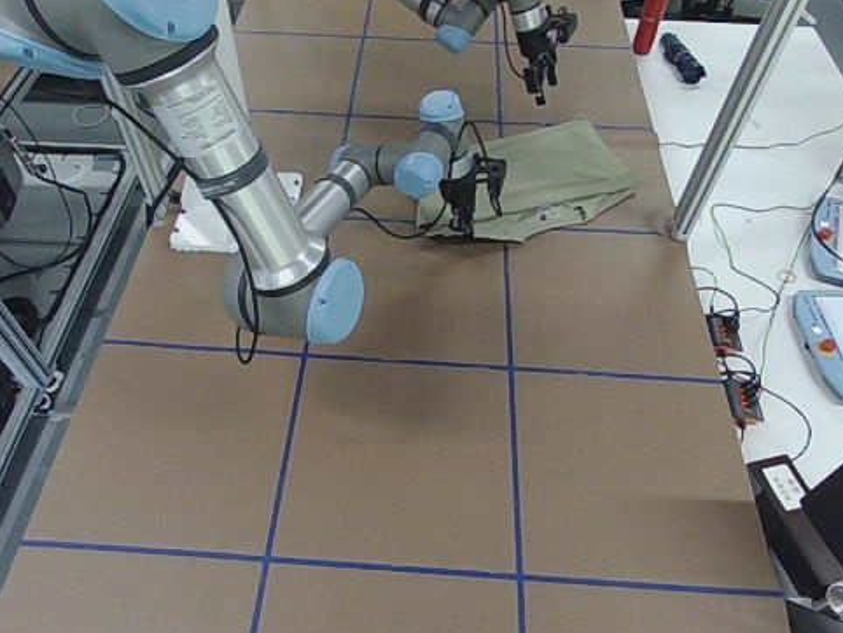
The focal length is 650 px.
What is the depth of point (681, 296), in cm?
134.6
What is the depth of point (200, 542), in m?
1.039
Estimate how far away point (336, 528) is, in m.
1.056
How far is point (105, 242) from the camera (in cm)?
249.1
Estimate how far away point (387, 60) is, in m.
1.871
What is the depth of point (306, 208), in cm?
106.2
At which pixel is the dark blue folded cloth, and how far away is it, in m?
(682, 58), 2.022 m
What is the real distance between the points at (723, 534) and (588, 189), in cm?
85.4
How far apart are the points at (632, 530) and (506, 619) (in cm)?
26.2
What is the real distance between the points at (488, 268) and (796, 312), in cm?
69.9
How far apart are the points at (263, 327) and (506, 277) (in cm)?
66.7
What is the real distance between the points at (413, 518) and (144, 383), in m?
0.571
